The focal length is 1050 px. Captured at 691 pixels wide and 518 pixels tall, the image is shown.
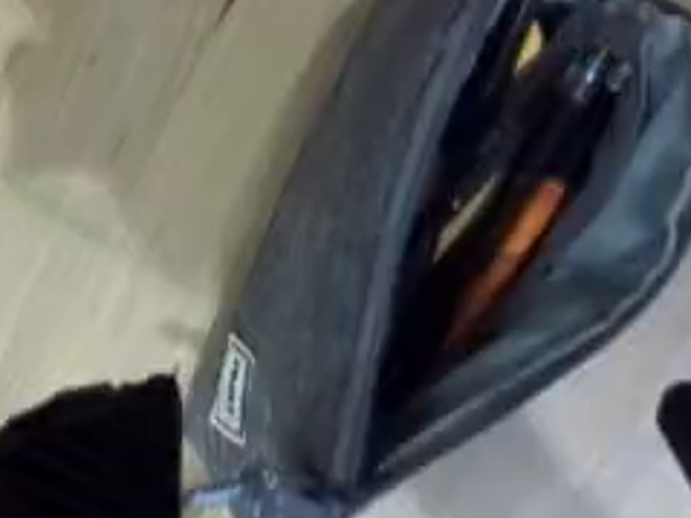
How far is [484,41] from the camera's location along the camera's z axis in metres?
0.326

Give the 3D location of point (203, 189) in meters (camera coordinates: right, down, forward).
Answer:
(-0.054, -0.026, 0.398)

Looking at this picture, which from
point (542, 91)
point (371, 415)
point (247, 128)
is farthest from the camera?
point (247, 128)

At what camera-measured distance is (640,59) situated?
36.1 centimetres

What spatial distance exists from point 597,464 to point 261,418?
166 mm

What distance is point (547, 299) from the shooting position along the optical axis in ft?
1.168

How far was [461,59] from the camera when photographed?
32.5 centimetres

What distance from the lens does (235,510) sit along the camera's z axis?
384 millimetres

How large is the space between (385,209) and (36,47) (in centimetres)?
14.4

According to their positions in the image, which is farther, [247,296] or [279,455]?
[247,296]

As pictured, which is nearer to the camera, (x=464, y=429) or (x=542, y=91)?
(x=464, y=429)

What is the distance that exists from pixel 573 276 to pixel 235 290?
12.8 centimetres

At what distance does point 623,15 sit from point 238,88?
0.429 ft

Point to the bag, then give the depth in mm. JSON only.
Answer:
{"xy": [339, 290], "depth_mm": 335}

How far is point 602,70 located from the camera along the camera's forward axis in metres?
0.364

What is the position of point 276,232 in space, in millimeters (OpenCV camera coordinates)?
(-26, -9, 385)

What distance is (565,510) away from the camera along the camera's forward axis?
0.466 m

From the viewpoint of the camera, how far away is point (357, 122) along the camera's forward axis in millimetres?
357
